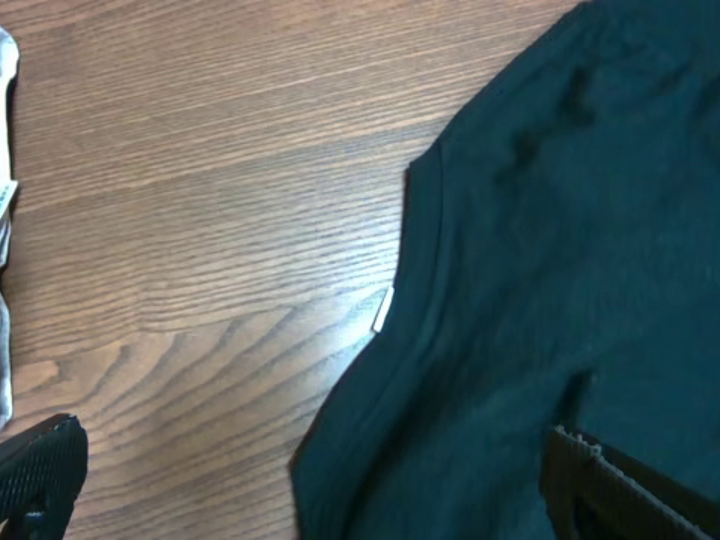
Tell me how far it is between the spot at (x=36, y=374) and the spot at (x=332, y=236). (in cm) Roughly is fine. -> About 18 cm.
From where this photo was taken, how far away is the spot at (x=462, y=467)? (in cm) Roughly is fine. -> About 25 cm.
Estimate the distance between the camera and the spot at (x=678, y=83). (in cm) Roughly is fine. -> About 31 cm.
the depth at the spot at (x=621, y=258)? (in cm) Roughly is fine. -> About 28 cm.
